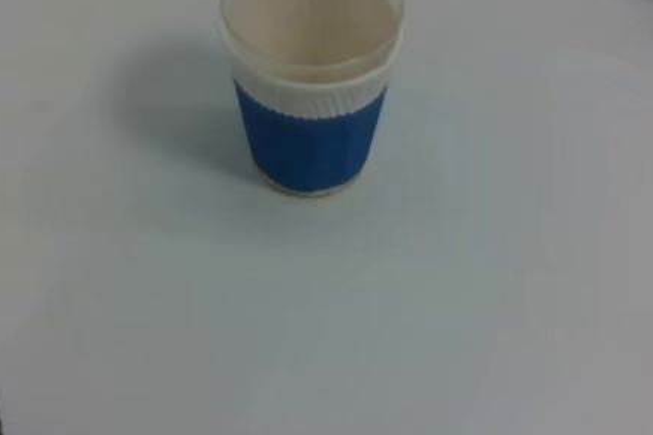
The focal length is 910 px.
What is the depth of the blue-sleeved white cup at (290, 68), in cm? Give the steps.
True size ≈ 6.2 cm
Edges: (232, 68), (390, 68)
Size in pixels = 390 − 232 = 158 px
Distance = focal length × true size / size in pixels = 910 × 6.2 / 158 = 35.7 cm
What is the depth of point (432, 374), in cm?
36.9
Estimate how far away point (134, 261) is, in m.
0.402
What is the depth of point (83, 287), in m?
0.394
